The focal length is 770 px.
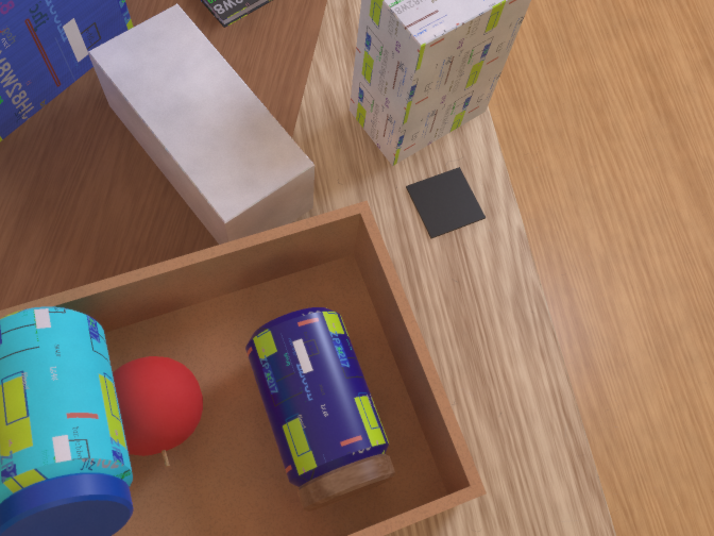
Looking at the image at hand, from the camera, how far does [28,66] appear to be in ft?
1.840

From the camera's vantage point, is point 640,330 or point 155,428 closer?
point 155,428

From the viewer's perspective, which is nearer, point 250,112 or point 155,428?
point 155,428

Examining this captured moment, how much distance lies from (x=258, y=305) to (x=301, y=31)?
0.244 metres

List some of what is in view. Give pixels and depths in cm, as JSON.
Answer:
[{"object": "tile", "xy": [445, 202], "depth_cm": 59.7}, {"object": "jar", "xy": [319, 406], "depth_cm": 46.4}, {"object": "box", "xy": [204, 128], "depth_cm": 52.9}]

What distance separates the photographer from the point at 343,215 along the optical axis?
1.662 feet

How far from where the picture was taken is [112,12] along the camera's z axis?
1.950 feet

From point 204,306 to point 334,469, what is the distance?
163mm

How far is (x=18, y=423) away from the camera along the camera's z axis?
39.5cm

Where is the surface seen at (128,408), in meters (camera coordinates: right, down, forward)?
(-0.135, 0.083, 0.462)

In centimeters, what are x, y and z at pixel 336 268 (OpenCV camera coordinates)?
(-1.5, 0.0, 57.0)

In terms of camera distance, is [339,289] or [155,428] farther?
[339,289]

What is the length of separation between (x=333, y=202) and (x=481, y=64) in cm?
15.1

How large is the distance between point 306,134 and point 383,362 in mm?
193

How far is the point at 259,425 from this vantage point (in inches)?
20.67

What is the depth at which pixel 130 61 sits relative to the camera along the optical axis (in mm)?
544

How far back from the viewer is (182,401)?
0.473m

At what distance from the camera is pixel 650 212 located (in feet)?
4.800
